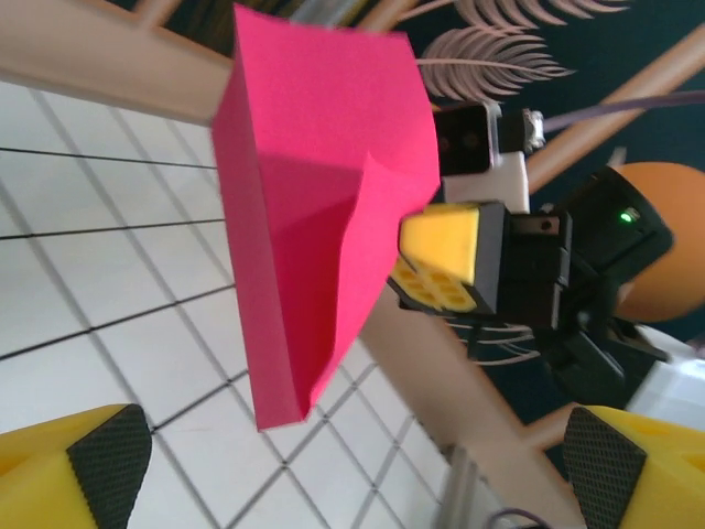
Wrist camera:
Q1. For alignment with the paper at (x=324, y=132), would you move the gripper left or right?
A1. left

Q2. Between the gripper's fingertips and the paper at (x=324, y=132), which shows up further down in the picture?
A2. The gripper's fingertips

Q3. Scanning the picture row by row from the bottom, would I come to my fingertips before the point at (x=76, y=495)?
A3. Nope

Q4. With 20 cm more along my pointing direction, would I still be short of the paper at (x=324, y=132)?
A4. Nope

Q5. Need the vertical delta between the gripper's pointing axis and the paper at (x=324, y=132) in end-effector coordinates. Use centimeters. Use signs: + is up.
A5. +4.4

